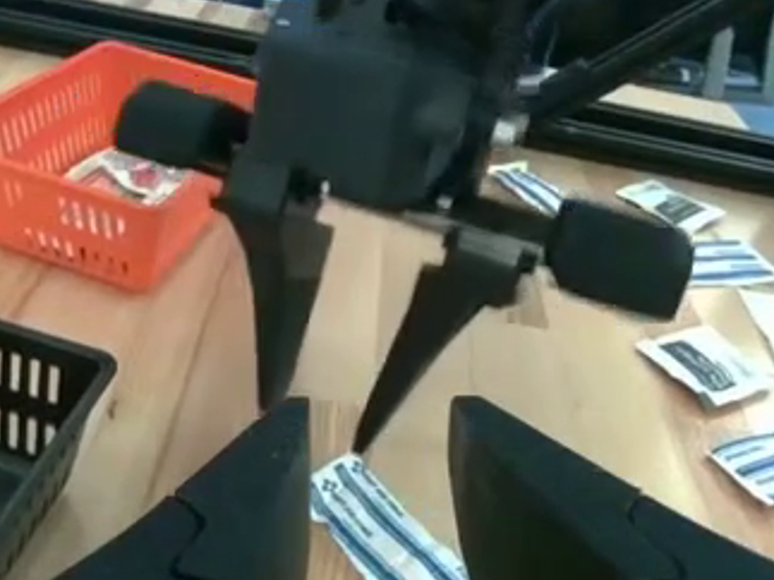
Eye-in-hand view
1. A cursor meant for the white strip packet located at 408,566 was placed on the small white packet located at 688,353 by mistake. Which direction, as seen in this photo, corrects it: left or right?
left
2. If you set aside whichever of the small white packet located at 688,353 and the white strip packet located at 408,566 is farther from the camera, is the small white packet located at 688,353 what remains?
no
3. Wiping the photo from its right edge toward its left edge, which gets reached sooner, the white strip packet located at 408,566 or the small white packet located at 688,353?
the small white packet
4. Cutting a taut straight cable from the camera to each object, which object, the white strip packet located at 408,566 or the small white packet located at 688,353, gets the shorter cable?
the white strip packet
